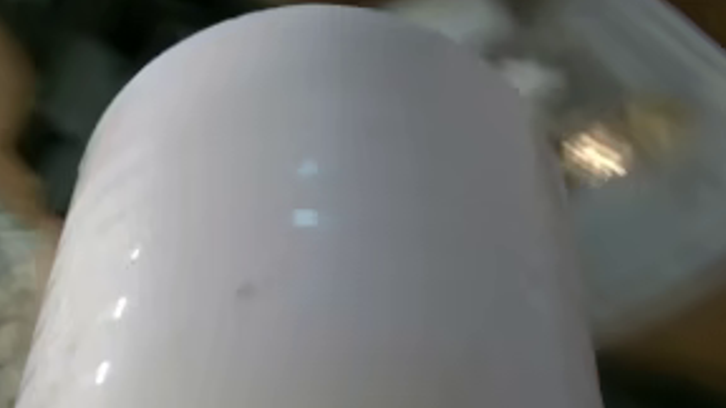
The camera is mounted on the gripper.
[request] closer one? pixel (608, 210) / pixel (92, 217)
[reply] pixel (92, 217)
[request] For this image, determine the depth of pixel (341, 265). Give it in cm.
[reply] 7.5 centimeters
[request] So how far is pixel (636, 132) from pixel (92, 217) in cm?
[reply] 50.8 centimeters
